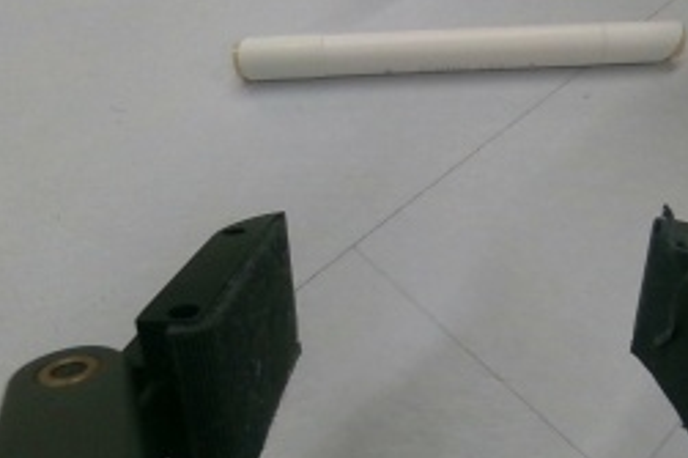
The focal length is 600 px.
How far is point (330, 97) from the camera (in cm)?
18.8
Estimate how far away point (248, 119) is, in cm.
18.3
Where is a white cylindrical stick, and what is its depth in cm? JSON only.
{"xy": [272, 58], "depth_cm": 18.4}
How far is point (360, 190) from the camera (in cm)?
17.2
